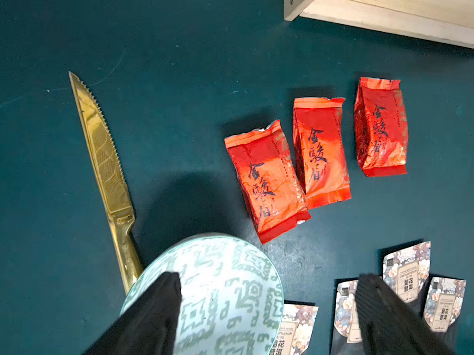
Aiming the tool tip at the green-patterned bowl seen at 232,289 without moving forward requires 34 millimeters to the left and 128 millimeters down.
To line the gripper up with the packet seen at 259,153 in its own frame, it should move 9 millimeters to the left and 21 millimeters down.
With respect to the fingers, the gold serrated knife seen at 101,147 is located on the left.
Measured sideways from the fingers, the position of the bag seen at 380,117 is 117 millimeters to the right.
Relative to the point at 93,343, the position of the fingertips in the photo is higher.
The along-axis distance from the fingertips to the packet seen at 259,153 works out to 137 millimeters.
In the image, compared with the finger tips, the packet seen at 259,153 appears higher.
